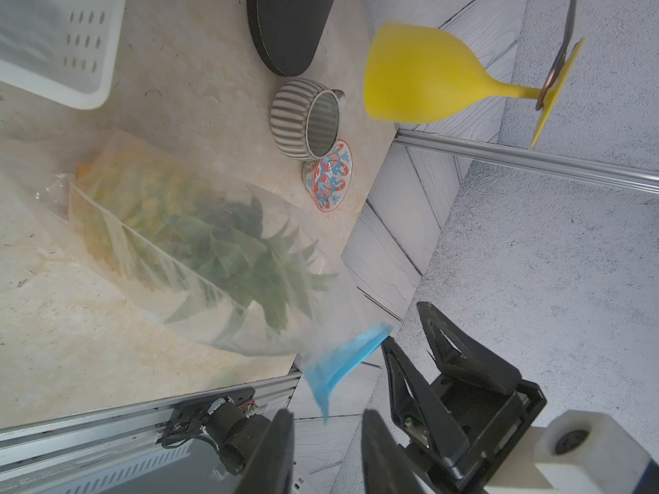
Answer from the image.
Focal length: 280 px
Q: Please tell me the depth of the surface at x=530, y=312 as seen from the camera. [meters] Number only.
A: 0.660
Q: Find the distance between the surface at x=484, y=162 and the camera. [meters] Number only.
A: 0.776
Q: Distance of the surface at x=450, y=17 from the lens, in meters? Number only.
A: 0.489
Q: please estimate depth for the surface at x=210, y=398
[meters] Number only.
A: 0.499
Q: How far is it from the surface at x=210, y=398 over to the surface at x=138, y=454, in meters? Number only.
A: 0.125
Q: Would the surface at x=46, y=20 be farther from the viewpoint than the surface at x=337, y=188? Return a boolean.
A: False
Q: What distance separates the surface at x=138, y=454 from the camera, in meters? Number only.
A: 0.408
